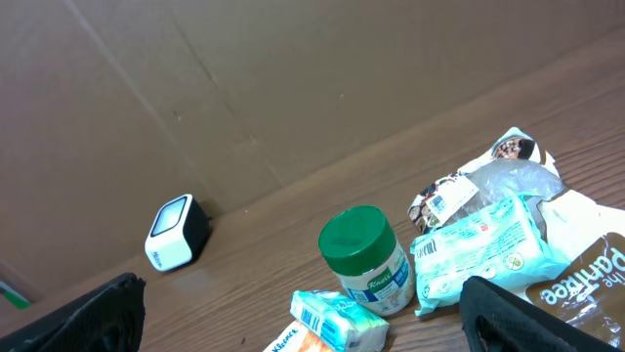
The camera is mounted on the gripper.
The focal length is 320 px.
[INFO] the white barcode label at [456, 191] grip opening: 50 millimeters
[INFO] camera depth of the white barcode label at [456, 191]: 326 millimeters
